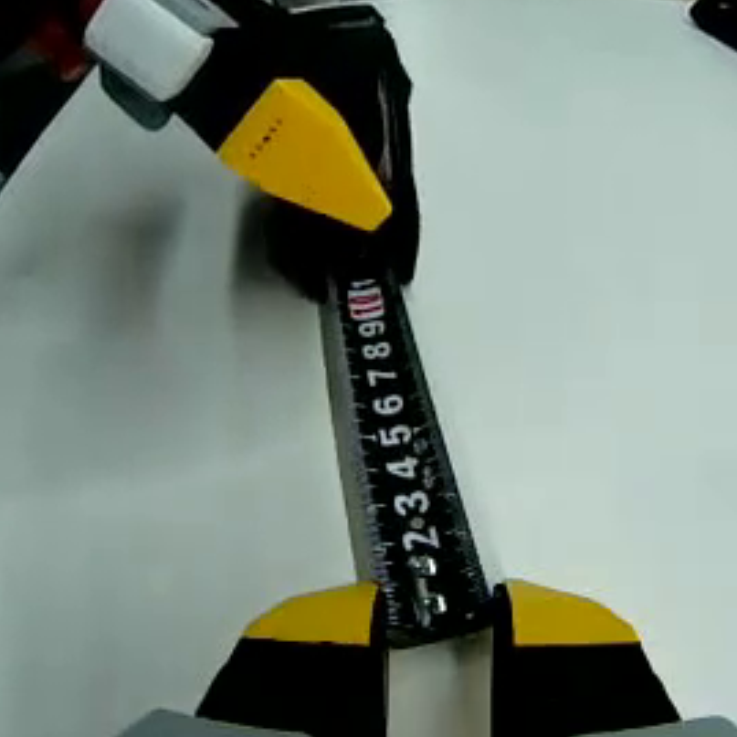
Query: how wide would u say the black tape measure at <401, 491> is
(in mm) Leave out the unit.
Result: 24
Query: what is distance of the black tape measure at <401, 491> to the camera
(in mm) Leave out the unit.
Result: 127
